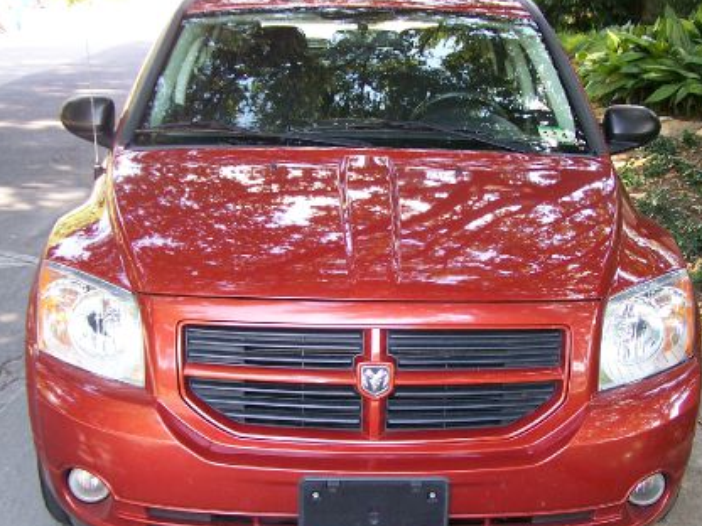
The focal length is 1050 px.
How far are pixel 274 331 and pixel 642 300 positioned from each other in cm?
102

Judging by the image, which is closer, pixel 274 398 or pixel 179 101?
pixel 274 398

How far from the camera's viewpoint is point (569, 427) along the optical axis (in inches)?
105

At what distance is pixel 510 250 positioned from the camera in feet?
9.53

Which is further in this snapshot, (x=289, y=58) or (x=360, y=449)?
(x=289, y=58)

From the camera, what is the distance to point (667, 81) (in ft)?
30.9

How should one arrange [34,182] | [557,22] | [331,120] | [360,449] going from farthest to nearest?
[557,22] → [34,182] → [331,120] → [360,449]

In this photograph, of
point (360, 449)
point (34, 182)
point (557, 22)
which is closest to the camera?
point (360, 449)

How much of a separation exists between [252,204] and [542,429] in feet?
3.62

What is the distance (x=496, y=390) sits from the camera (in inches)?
106

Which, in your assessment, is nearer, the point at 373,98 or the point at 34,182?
the point at 373,98

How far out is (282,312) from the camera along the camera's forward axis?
2.62 metres

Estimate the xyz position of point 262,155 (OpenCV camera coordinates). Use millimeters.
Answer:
(-300, -363, 3557)

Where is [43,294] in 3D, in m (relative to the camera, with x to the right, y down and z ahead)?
(-0.86, 0.09, 2.93)

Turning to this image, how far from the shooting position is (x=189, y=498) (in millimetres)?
2628

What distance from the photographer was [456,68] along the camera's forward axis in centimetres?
417

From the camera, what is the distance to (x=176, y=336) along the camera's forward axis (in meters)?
2.66

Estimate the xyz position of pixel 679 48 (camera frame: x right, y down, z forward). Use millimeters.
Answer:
(2997, -1965, 9530)

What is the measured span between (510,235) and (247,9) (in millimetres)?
1851

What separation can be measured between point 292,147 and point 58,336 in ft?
3.79

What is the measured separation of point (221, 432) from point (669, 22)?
8.58m

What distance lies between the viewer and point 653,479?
2.84m

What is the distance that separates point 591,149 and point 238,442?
1852 mm
